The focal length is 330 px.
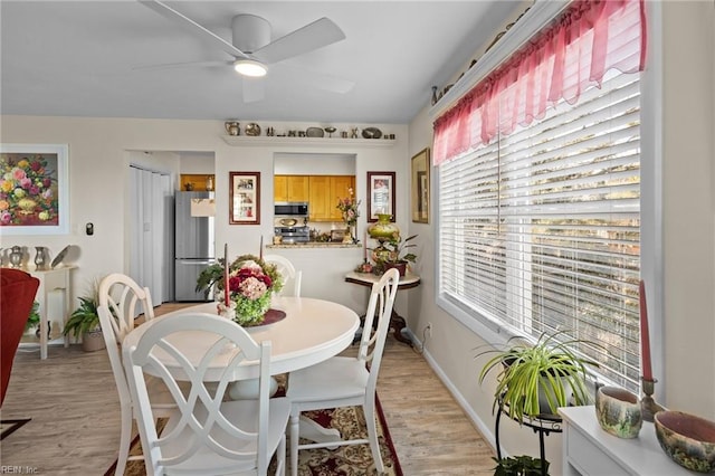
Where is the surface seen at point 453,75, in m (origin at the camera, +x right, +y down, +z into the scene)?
(0.72, -1.22, 2.51)

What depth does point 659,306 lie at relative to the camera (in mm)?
936

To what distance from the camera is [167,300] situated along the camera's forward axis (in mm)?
5148

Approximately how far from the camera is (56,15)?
1808mm

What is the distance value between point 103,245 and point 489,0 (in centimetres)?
416

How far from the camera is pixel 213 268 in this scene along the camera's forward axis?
3.02 m

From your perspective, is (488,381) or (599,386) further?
(488,381)

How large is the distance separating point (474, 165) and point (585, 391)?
60.4 inches

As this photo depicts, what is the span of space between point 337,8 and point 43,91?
285cm

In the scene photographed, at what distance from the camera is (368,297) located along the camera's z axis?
12.8ft

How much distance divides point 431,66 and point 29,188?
4.23 m

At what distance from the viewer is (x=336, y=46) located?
2090mm

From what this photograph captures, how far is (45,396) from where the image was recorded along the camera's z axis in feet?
8.25

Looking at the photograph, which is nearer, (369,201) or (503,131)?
(503,131)

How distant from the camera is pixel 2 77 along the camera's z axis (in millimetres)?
2609

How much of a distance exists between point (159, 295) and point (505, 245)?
4989 mm

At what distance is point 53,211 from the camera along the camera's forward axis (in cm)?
358

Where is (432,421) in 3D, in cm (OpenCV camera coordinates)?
(49, 119, 216)

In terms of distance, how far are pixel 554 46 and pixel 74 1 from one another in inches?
90.1

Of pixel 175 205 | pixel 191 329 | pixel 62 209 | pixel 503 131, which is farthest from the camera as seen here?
pixel 175 205

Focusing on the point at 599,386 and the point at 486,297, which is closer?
the point at 599,386

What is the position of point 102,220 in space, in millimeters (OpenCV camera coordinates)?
(-2791, -189, 3654)

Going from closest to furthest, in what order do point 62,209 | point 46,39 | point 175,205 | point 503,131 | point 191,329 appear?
point 191,329 → point 503,131 → point 46,39 → point 62,209 → point 175,205
